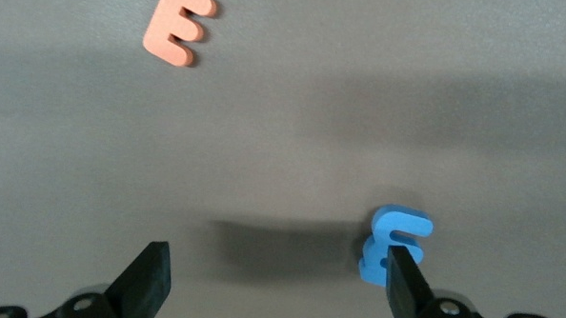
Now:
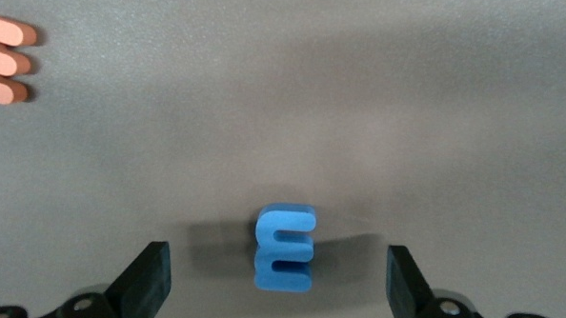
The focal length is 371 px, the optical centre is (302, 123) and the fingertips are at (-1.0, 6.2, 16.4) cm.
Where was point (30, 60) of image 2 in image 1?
[204, 30]
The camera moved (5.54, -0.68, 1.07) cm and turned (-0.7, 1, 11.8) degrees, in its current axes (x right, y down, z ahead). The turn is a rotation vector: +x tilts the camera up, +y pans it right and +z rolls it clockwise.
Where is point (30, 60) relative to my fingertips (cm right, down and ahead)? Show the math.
In image 1: (204, 30)
Lens distortion: small
Without the rotation = (204, 30) rotated by (0.7, -1, -11.8) degrees = (179, 48)
Parallax in x = 179 - 30 = 149 px
Pixels from centre = 179 - 302 = -123 px
Depth = (focal length * move right - pixels from centre * move ahead) / parallax = (371 * 5.54 - (-123) * 1.07) / 149 = (2055.34 - (-131.61)) / 149 = 2186.95 / 149 = 14.7 cm
Right of the camera = (x - centre x) * depth / focal length = (30 - 302) * 14.7 / 371 = -10.8 cm
Down from the camera = (y - centre y) * depth / focal length = (60 - 123) * 14.7 / 371 = -2.5 cm
From the fingertips = (right, down, depth) - fingertips = (-10.8, -2.5, 14.7) - (-1.0, 6.2, 16.4) = (-9.8, -8.7, -1.7) cm
If I closed now, would that point be between the fingertips? no
